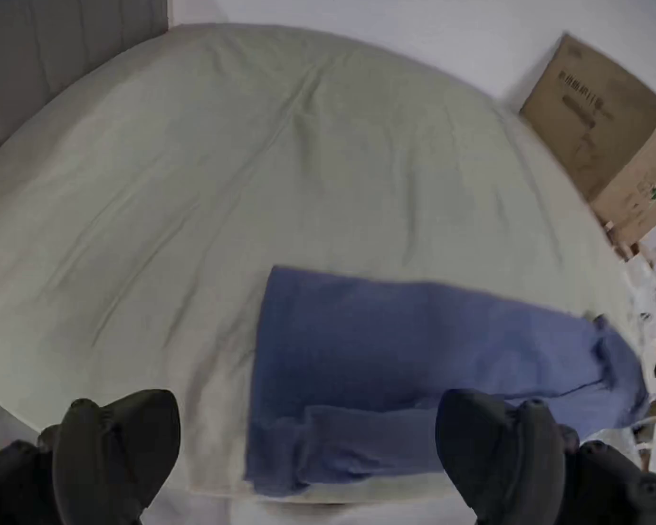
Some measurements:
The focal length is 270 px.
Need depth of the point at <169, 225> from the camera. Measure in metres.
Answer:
0.210
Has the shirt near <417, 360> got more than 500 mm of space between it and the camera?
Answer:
No.
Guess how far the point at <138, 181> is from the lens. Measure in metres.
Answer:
0.226
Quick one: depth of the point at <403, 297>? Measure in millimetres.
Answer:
227
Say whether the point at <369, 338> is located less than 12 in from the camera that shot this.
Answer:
Yes.
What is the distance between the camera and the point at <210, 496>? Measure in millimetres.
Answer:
120
